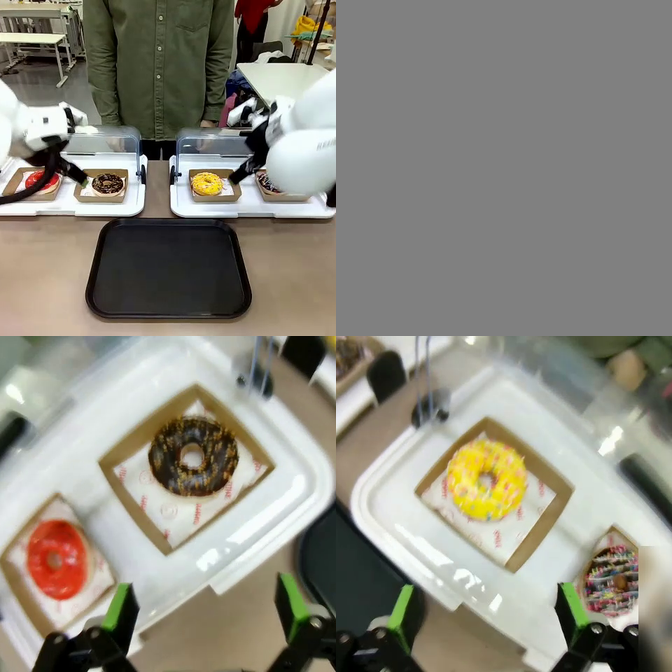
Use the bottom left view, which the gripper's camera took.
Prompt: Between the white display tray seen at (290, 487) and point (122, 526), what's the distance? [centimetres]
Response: 19.4 centimetres

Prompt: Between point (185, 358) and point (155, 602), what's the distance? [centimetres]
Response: 31.0 centimetres

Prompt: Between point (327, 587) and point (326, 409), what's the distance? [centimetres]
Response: 21.9 centimetres

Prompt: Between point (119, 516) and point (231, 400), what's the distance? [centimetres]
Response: 19.2 centimetres

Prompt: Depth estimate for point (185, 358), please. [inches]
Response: Somewhere near 12.0 inches.

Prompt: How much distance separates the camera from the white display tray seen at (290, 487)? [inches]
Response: Depth: 10.0 inches.

